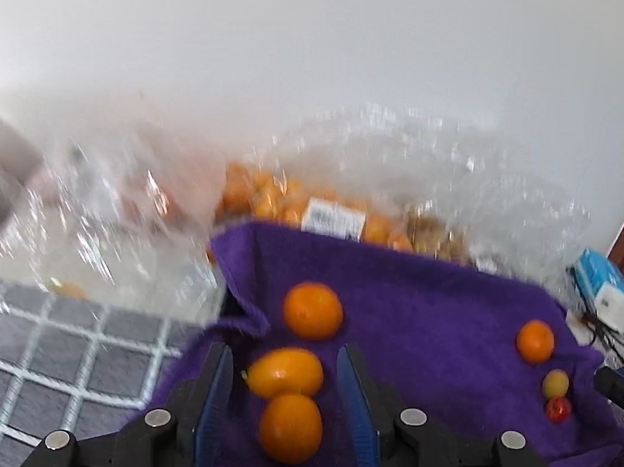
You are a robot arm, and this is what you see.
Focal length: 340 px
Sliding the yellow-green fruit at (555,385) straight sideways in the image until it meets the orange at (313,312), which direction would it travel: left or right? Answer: left
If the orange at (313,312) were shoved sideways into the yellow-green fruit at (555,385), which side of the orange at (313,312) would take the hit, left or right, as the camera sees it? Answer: right
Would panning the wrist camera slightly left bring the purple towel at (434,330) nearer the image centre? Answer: no
